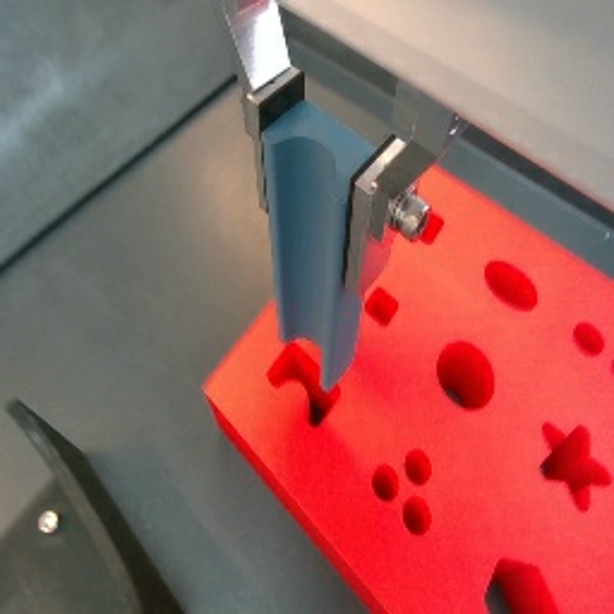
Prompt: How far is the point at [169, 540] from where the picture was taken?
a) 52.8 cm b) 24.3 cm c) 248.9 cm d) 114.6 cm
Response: b

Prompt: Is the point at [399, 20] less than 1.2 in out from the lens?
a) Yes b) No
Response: b

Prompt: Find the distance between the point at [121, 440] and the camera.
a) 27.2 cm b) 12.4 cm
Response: a

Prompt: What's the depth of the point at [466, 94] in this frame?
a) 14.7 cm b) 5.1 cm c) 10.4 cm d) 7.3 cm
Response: d

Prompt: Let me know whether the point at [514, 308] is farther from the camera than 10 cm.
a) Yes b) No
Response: a

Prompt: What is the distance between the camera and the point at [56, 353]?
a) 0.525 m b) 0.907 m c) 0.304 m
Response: c

